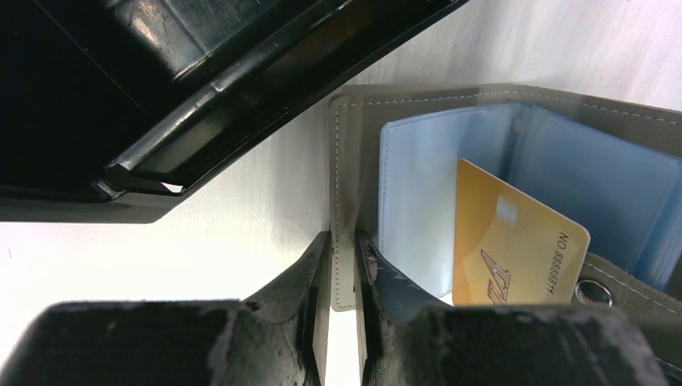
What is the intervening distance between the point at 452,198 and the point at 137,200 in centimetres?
11.0

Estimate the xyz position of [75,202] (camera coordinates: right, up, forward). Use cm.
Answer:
(-5.7, -0.2, 7.2)

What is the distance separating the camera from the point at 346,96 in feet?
0.41

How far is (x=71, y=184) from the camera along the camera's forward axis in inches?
2.84

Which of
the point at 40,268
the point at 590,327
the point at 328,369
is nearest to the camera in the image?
the point at 590,327

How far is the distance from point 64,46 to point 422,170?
12.1 cm

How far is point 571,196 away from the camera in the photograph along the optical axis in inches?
4.77

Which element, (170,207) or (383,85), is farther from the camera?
(383,85)

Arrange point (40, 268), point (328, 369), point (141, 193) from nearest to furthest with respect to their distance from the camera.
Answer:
point (141, 193)
point (40, 268)
point (328, 369)

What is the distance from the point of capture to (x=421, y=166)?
13.2 cm

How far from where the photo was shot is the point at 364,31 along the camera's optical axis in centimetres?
8.6

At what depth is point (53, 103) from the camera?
10.5cm

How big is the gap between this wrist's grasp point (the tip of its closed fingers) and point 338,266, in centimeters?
1.6

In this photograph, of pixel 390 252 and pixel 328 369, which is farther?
pixel 328 369

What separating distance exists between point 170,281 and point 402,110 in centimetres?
11.8

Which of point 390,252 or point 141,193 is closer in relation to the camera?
point 141,193

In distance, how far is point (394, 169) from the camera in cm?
13.0

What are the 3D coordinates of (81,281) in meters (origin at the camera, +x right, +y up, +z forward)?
(-0.106, -0.035, 0.138)

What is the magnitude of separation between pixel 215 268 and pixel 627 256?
0.15 m

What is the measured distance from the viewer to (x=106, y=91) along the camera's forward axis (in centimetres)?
10.7

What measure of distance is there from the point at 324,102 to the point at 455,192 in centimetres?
6.3

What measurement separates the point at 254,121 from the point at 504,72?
9.8cm

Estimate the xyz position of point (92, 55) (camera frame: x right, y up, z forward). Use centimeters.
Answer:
(-7.7, 4.2, 10.4)

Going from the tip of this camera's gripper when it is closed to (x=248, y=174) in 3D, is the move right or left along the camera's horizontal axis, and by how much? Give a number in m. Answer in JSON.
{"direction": "left", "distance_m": 0.035}

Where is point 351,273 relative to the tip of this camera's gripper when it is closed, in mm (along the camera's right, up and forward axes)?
(4, -18, 10)

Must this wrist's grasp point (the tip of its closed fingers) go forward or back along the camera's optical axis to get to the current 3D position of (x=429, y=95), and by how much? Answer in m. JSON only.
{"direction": "back", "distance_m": 0.020}

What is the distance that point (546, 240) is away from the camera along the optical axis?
0.356 ft
